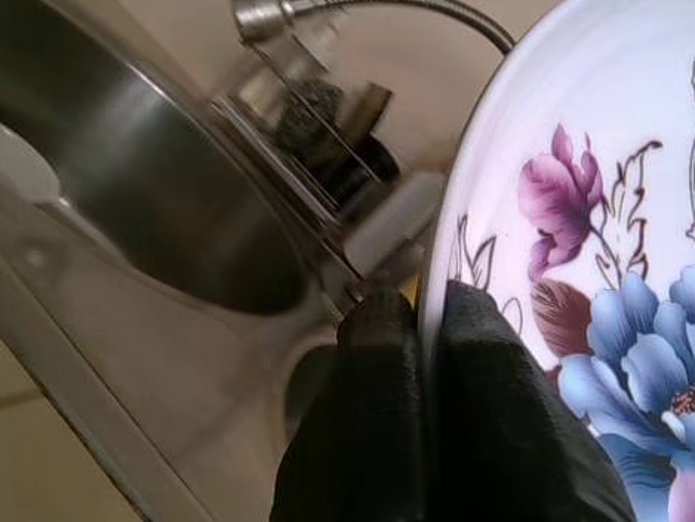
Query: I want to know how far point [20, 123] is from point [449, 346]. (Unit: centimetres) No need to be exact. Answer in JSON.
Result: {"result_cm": 56}
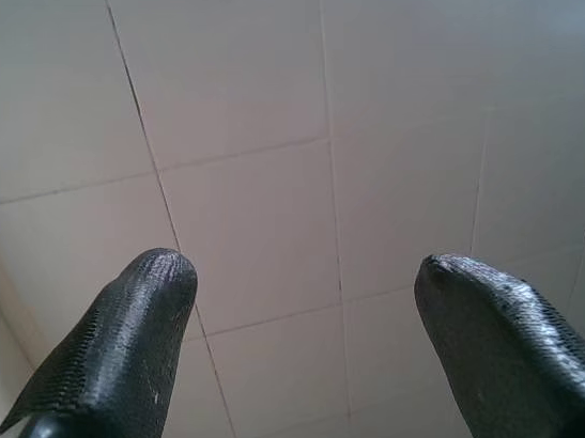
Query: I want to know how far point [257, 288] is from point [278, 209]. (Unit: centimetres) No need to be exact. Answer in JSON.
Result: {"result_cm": 12}
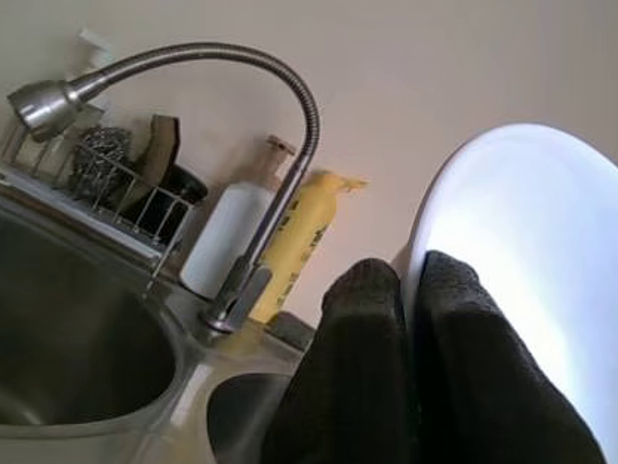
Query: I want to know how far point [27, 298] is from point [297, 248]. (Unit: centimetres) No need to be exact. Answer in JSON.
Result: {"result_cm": 27}
